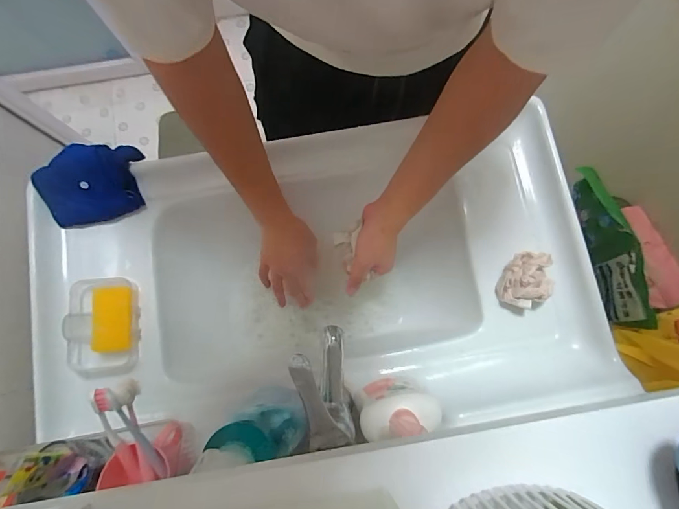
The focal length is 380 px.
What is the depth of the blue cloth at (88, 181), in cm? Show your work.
Edges: (33, 186), (138, 186)
Physical span ≈ 16.2 cm
Span in pixels = 138 - 33 = 105 px
Distance = focal length * physical span / span in pixels = 380 * 16.2 / 105 = 58.6 cm
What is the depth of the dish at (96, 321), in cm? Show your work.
Edges: (99, 278), (99, 377)
Physical span ≈ 14.5 cm
Span in pixels = 377 - 278 = 99 px
Distance = focal length * physical span / span in pixels = 380 * 14.5 / 99 = 55.7 cm
